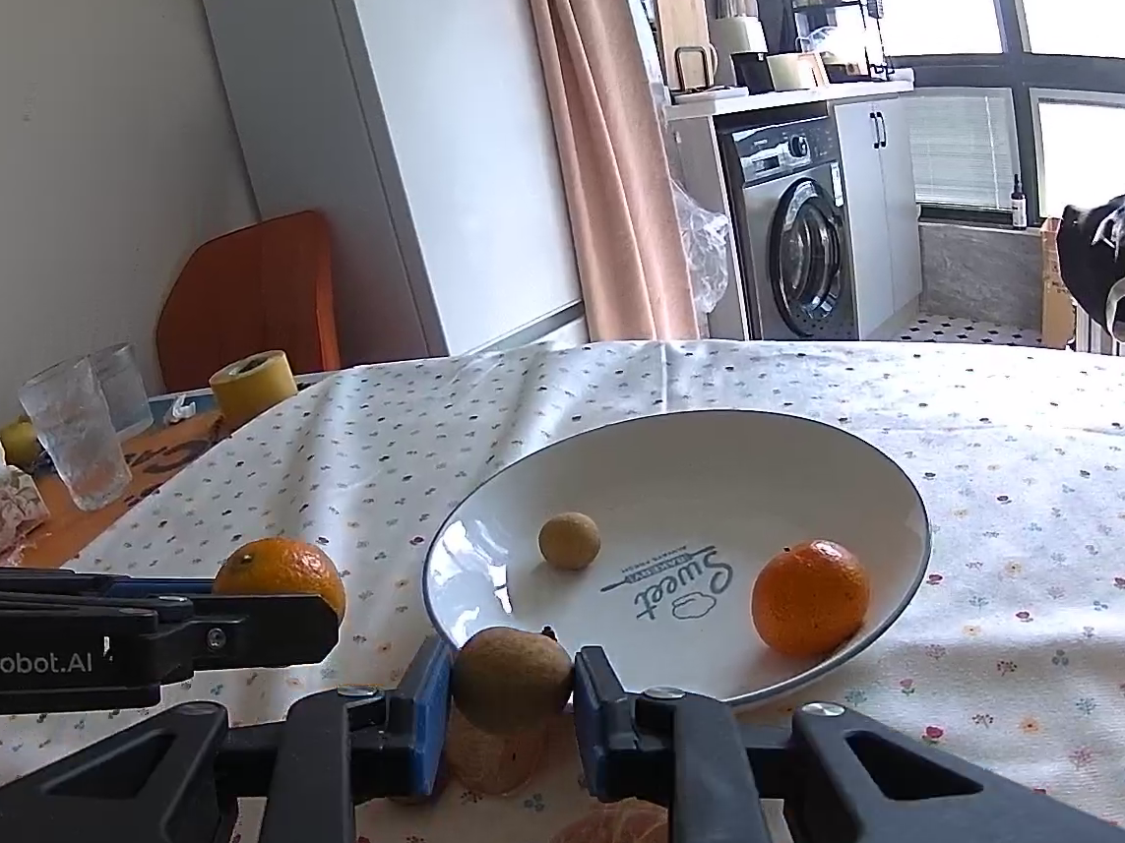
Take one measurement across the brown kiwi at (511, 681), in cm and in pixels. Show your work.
True size ≈ 1.9 cm
Edge pixels: (511, 629), (511, 733)
Size in the image = 733 - 629 = 104 px
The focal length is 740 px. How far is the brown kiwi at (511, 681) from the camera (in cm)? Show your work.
Depth = focal length · true size / size in the image = 740 · 1.9 / 104 = 13.5 cm
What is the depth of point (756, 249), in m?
1.69
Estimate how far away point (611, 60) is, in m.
1.20
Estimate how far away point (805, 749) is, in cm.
8.1
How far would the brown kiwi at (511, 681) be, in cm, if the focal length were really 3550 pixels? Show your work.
Depth = focal length · true size / size in the image = 3550 · 1.9 / 104 = 64.9 cm
